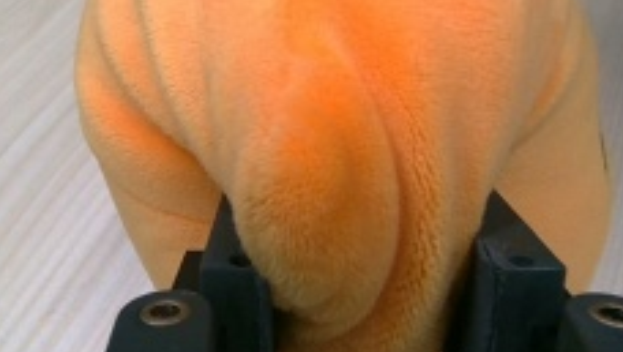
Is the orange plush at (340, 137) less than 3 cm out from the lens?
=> no
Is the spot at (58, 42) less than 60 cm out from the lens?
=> yes
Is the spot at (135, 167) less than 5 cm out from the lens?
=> no
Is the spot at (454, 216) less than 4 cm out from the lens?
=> no
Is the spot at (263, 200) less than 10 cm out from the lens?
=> yes
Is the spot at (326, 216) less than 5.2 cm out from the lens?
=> no
